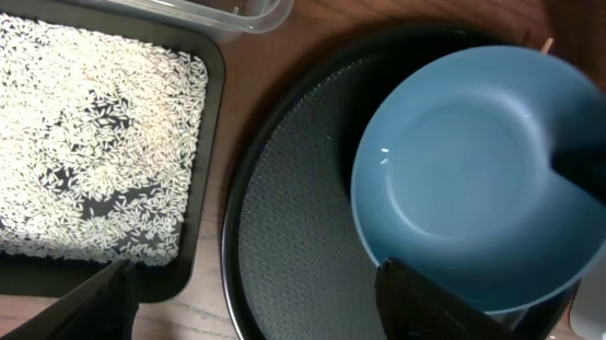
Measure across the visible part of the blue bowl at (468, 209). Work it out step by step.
Physical size ≈ 18.2 cm
Opposite edges: (352, 179), (578, 179)
Apparent size = 578 − 352 = 226 px
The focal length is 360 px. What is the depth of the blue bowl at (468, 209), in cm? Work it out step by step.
Distance from the camera = focal length × physical size / apparent size = 360 × 18.2 / 226 = 29.0 cm
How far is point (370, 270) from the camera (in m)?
0.318
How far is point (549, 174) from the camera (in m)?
0.299
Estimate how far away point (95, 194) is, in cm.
26.2
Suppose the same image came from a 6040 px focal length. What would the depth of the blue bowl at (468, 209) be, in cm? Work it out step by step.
Distance from the camera = focal length × physical size / apparent size = 6040 × 18.2 / 226 = 486.4 cm
